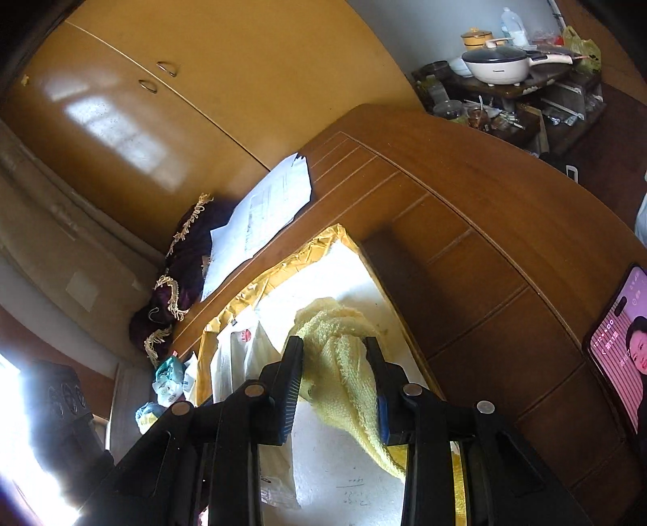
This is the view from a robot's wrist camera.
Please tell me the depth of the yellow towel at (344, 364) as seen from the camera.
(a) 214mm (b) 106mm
(b) 106mm
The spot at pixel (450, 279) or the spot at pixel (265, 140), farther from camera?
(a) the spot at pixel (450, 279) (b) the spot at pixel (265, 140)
(b) the spot at pixel (265, 140)
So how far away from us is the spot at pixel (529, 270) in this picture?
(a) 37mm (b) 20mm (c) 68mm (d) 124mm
(d) 124mm
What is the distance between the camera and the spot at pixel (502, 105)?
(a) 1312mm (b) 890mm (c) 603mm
(c) 603mm
